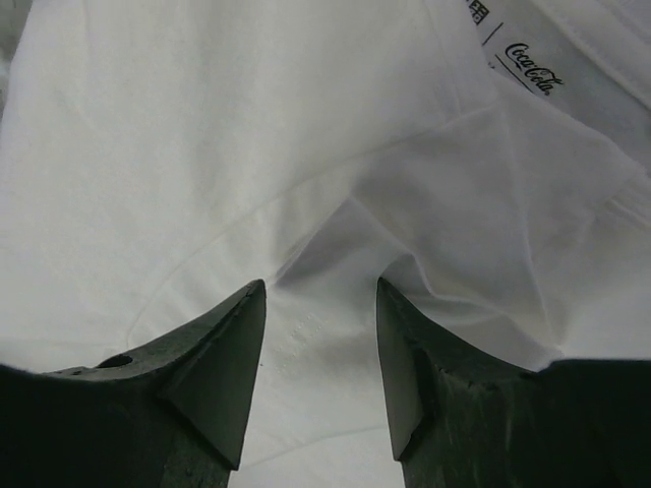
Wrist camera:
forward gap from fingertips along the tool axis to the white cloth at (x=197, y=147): 0.053 metres
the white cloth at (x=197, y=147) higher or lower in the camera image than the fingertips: higher
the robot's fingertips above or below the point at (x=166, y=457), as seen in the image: above
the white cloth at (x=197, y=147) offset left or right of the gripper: 0.051 metres to the left
